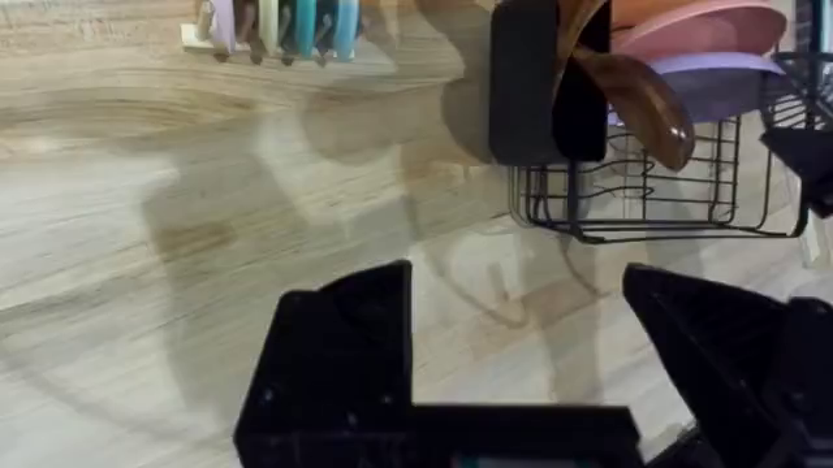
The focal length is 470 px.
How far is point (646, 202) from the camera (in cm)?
58.5
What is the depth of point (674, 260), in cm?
62.1
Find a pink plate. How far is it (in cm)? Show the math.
Pixel: (712, 25)
Edges: (620, 33), (785, 24)
Apparent size = √((785 - 620)² + (33 - 24)²) = 165 px
Real size ≈ 14.6 cm
Distance = focal length · real size / apparent size = 470 · 14.6 / 165 = 41.6 cm
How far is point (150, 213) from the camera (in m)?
0.342
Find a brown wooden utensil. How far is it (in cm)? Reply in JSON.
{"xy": [641, 95], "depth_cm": 25.7}
